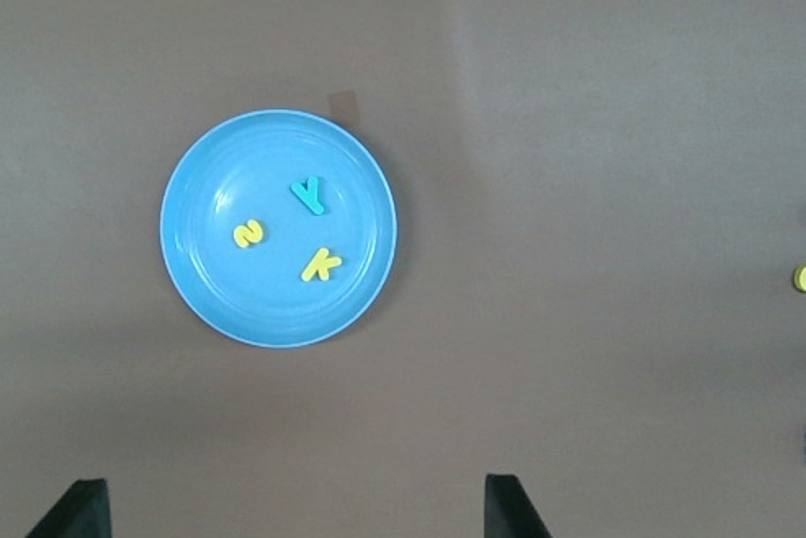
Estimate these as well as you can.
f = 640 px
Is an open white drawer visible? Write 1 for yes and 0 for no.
0
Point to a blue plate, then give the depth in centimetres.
(x=213, y=177), 53.9 centimeters
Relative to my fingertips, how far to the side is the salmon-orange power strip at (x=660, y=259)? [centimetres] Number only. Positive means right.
Not in this picture.
